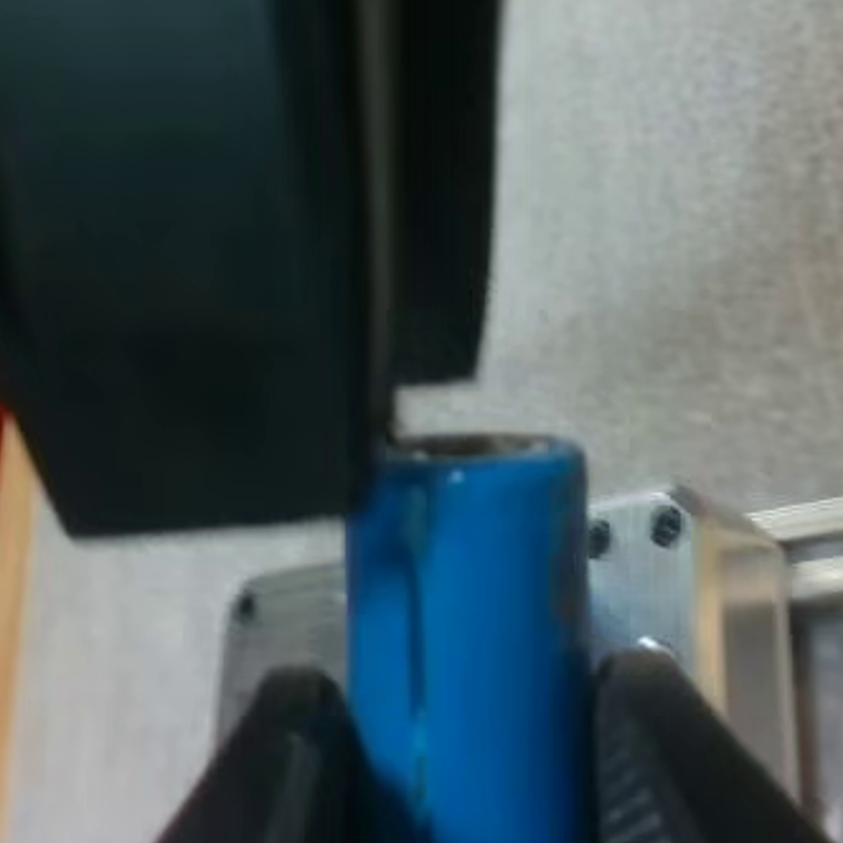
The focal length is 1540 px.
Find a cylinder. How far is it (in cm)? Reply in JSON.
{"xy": [468, 656], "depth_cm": 8.9}
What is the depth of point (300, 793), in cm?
8.2
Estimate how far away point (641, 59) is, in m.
0.531
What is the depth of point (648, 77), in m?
0.525
